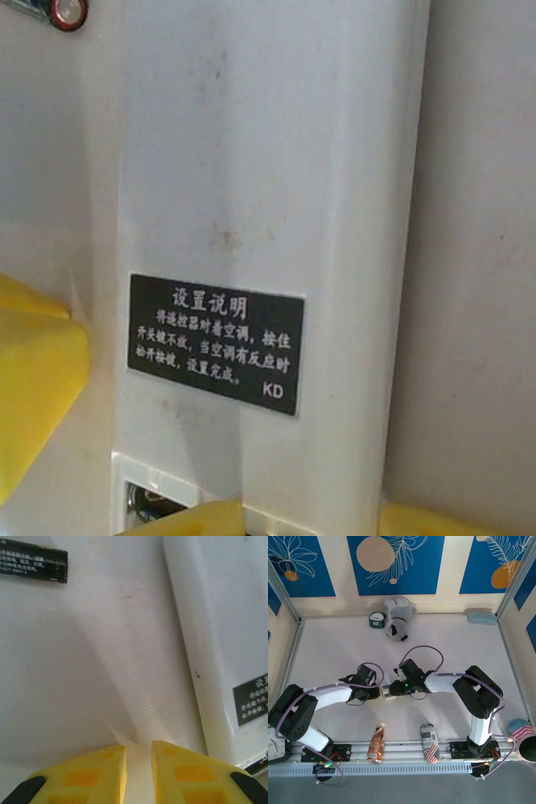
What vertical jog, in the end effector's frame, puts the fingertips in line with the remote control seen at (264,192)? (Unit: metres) up by 0.051
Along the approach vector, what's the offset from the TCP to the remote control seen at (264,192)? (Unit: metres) 0.015
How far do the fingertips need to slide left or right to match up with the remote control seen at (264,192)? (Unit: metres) left by 0.007
